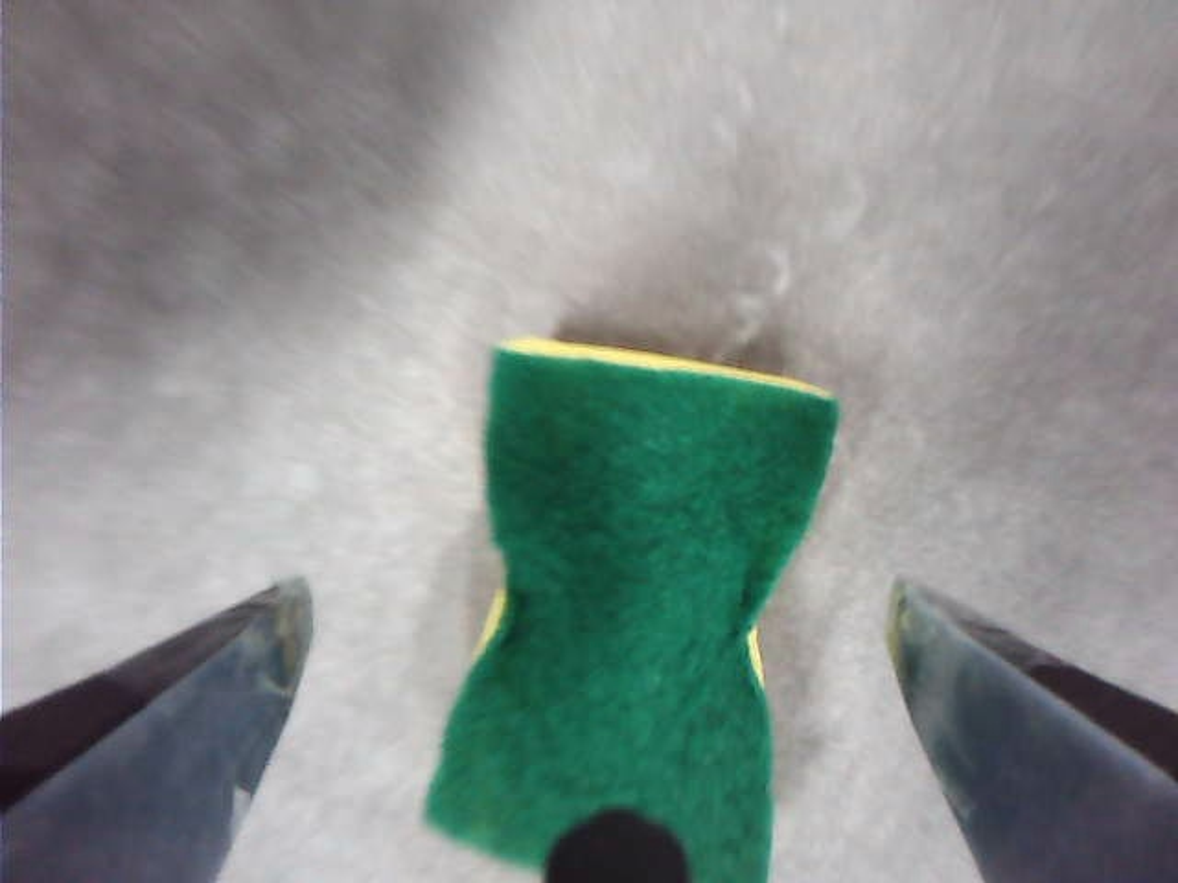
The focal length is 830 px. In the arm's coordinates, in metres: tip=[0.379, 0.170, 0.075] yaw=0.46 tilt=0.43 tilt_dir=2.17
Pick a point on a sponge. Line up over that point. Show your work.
Sponge: pixel (656, 479)
Where the gripper would land: (609, 581)
Offset right in the picture ≈ 0.008 m
Offset up in the picture ≈ 0.019 m
Picture right, in the arm's axes = (cos(yaw), sin(yaw)) = (cos(0.46), sin(0.46)) = (0.896, 0.444)
Picture up, in the arm's axes = (-sin(yaw), cos(yaw)) = (-0.444, 0.896)
Move = offset right · picture right + offset up · picture up = 0.008 · (0.896, 0.444) + 0.019 · (-0.444, 0.896) = (-0.001, 0.021) m
Target = tip + move = (0.379, 0.170) + (-0.001, 0.021) = (0.378, 0.191) m
Length of the move = √((-0.001)² + 0.021²) = 0.021 m
Lined up to begin with (within 0.02 m)? 0.021 ≥ 0.02, so no
